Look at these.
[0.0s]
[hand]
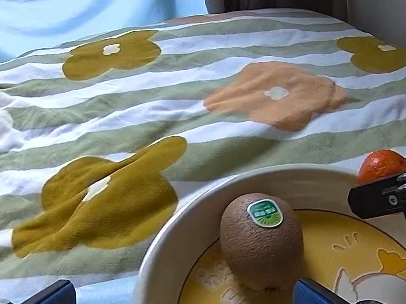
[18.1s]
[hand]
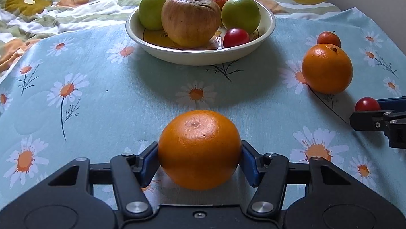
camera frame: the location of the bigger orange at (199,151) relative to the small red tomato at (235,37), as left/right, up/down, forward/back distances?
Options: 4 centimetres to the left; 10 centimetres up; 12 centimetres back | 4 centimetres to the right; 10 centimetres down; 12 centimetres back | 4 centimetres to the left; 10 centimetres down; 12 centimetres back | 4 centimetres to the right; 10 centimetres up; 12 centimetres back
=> 4 centimetres to the left; 10 centimetres down; 12 centimetres back
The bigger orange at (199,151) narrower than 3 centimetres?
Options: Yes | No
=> No
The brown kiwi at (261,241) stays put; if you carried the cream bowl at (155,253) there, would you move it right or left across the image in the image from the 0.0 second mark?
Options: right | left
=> right
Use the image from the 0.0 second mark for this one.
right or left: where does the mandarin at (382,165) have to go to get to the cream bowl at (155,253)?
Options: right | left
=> left
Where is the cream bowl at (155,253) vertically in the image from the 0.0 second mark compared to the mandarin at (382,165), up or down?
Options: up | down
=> down
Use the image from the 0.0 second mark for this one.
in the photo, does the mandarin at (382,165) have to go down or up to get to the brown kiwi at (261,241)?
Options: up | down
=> down
